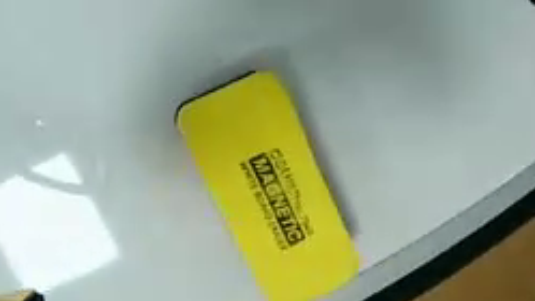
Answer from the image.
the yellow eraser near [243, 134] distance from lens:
19.0 centimeters
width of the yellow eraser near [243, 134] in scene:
4.7 centimeters
